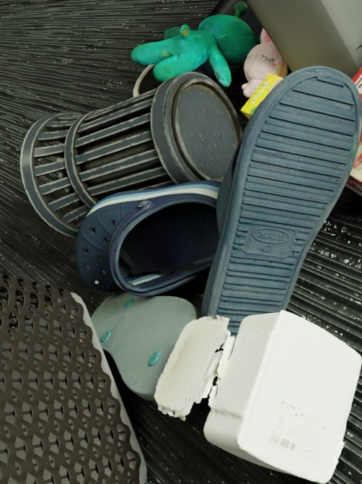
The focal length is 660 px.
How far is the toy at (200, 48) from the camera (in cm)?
83.0
